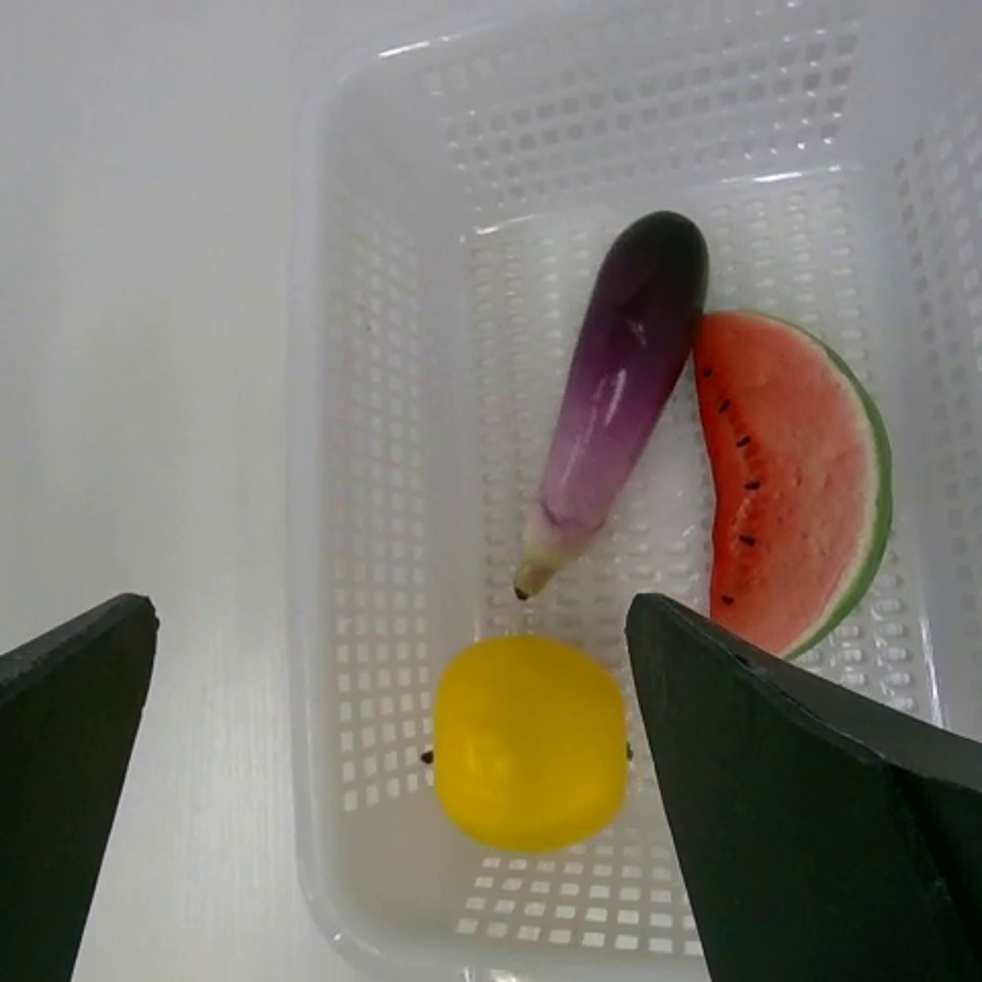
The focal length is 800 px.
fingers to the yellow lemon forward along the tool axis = 3.5 centimetres
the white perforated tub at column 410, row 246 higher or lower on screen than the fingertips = Higher
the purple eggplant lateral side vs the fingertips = Right
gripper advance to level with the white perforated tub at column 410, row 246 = 23.7 centimetres
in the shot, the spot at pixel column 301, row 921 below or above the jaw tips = Below
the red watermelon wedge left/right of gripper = Right
